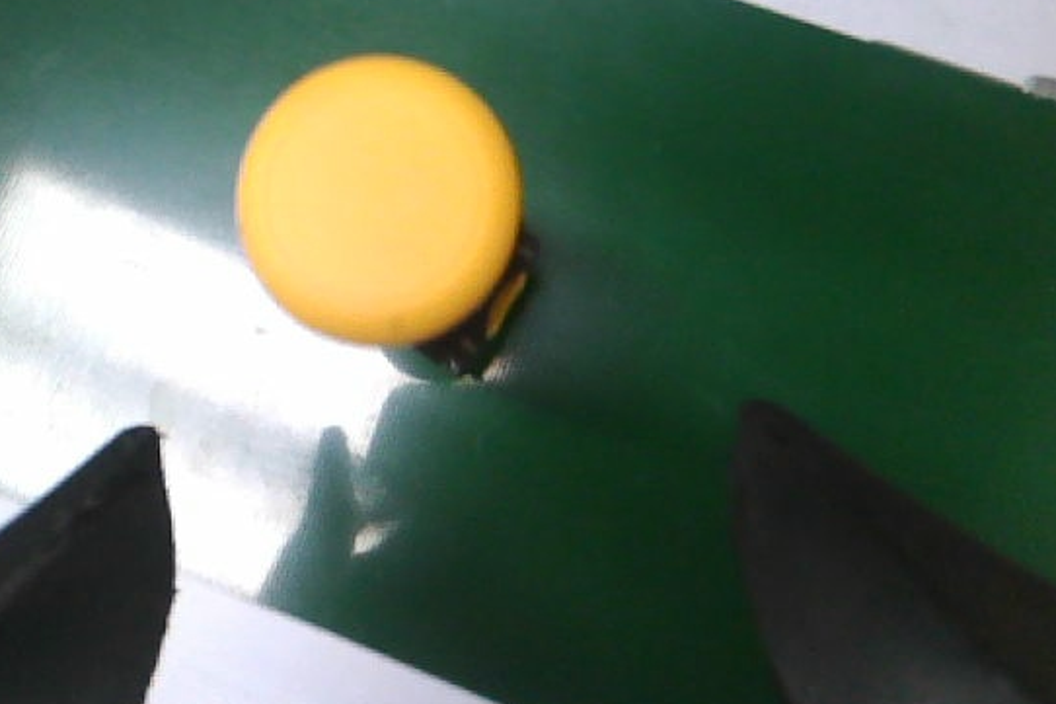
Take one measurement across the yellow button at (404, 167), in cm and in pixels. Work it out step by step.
Actual size: about 3.4 cm
Edge pixels: (347, 340), (438, 68)
Size in the image = sqrt((438 - 347)^2 + (340 - 68)^2) = 287 px
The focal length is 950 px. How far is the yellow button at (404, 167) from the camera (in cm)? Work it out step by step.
Distance from the camera = focal length * actual size / size in the image = 950 * 3.4 / 287 = 11.3 cm
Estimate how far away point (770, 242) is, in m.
0.193
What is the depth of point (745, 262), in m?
0.193
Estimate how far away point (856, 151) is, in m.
0.195
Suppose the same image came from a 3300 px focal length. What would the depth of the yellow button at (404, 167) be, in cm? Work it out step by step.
Distance from the camera = focal length * actual size / size in the image = 3300 * 3.4 / 287 = 39.1 cm
